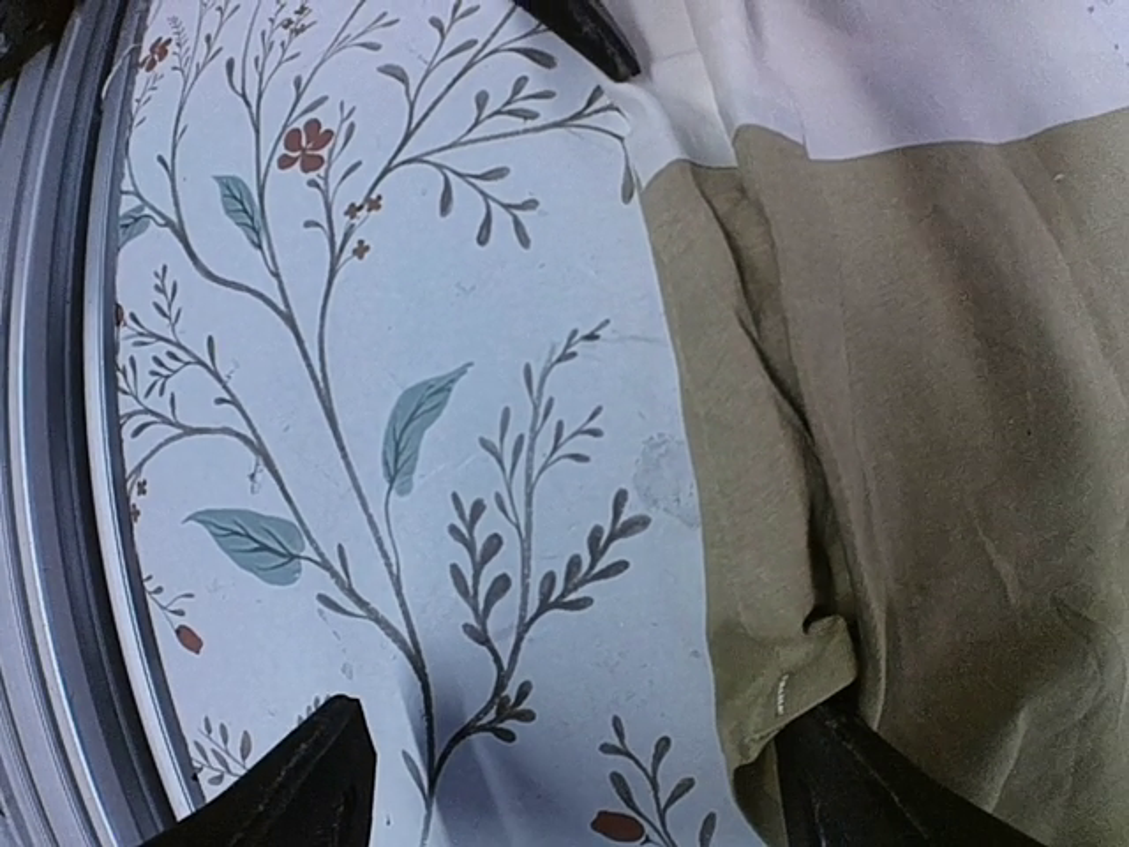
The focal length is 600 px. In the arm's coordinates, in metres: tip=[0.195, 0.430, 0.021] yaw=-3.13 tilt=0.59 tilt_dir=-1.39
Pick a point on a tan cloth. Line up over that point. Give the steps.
Tan cloth: at (900, 325)
Where the gripper would land: (582, 705)
Gap right in the image ≈ 0.061 m
Gap up in the image ≈ 0.067 m
Image right, in the arm's axes = (cos(yaw), sin(yaw)) = (cos(-3.13), sin(-3.13)) = (-1.000, -0.012)
Image up, in the arm's axes = (-sin(yaw), cos(yaw)) = (0.012, -1.000)
Move = gap right * image right + gap up * image up = 0.061 * (-1.000, -0.012) + 0.067 * (0.012, -1.000) = (-0.060, -0.068) m
Target = tip + move = (0.195, 0.430) + (-0.060, -0.068) = (0.135, 0.362) m
Length of the move = sqrt((-0.060)^2 + (-0.068)^2) = 0.091 m
Lined up already (within 0.02 m)? 0.091 >= 0.02, so no
